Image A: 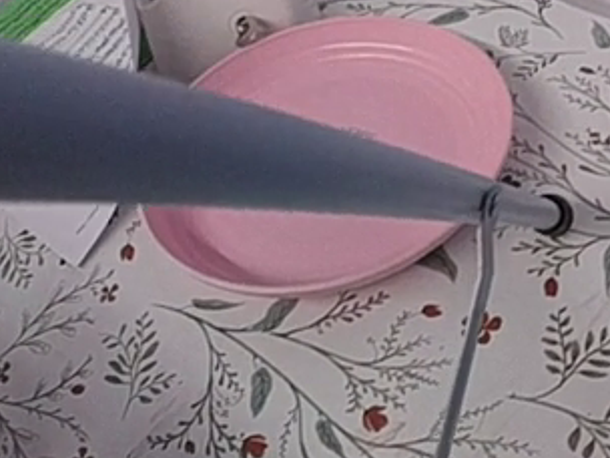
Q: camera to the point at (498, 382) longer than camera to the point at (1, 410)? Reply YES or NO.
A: NO
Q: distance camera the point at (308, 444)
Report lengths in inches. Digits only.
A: 10.7
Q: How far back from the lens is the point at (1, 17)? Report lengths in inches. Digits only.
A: 25.7
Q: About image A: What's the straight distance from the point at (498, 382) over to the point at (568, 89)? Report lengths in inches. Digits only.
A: 7.3
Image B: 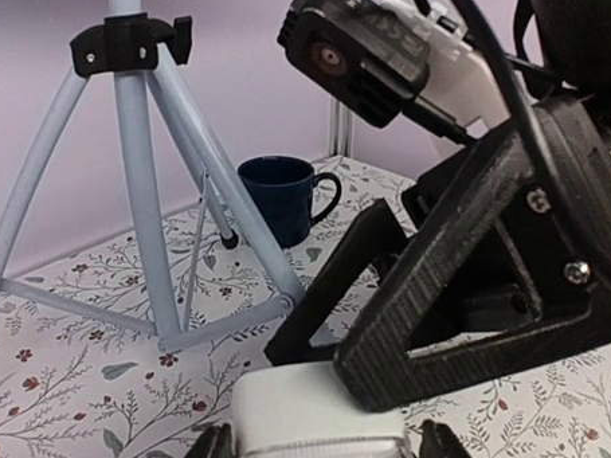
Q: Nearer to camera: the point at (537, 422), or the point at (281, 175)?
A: point at (537, 422)
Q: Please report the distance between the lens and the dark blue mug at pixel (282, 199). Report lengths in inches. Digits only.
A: 19.5
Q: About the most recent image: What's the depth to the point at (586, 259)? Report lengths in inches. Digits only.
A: 3.7
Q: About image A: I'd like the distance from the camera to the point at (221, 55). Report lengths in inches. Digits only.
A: 17.0
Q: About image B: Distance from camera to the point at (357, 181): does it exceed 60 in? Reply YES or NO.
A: NO
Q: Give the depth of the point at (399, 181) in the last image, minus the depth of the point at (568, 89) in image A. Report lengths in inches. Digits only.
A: 14.0
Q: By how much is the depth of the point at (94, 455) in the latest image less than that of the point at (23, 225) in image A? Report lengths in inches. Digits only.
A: 5.5
